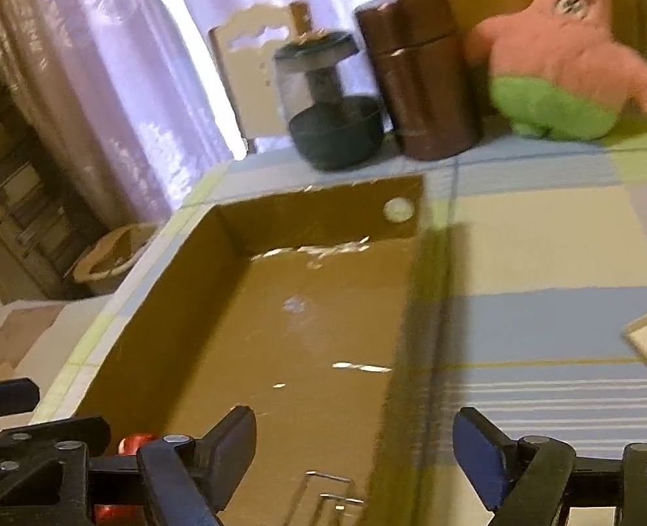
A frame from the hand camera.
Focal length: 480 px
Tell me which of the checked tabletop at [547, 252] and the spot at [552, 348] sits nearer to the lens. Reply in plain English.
Closer: the spot at [552, 348]
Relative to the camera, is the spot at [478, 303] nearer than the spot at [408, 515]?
Nope.
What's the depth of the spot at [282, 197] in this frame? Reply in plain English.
The depth is 450 millimetres.
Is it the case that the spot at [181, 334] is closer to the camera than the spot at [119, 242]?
Yep.
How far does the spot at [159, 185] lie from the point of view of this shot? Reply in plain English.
The camera is 1875 millimetres from the spot at [159, 185].
